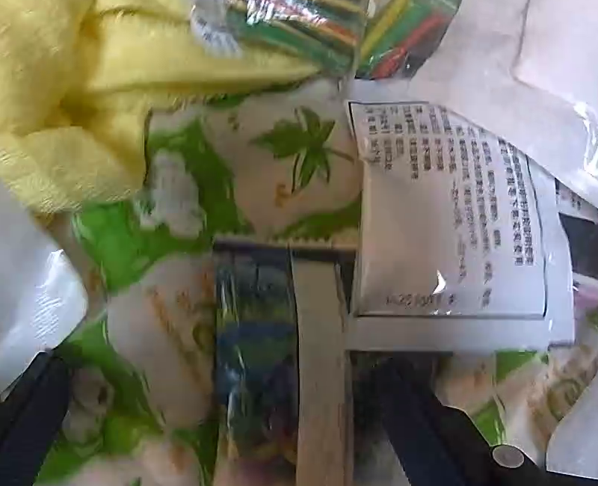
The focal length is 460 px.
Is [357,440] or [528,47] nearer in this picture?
[357,440]

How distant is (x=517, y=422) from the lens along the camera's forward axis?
117 mm

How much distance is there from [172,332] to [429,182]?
0.256 ft

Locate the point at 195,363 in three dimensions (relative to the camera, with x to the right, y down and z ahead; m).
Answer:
(-0.024, 0.029, 0.107)

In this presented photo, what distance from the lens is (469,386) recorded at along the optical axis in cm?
11.8

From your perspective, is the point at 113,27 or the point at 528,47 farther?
the point at 528,47

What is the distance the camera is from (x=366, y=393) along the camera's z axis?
0.365 feet

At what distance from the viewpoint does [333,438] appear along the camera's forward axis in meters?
0.107

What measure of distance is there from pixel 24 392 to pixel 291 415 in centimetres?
6.1

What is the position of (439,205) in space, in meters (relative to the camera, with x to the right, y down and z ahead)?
(0.039, -0.010, 0.122)

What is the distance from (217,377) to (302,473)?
32mm

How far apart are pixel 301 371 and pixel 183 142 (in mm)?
65

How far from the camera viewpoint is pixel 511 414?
118 millimetres

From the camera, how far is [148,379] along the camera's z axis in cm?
10.3

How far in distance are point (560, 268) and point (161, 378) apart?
11.3 centimetres

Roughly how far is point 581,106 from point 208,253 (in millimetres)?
120

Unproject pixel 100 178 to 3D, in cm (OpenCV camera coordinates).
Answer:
(-4.6, -1.6, 10.1)

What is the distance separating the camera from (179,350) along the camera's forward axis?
10.6cm

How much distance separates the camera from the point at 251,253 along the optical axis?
0.115 metres

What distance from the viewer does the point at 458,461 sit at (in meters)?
0.075

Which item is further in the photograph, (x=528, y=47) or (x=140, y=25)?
(x=528, y=47)
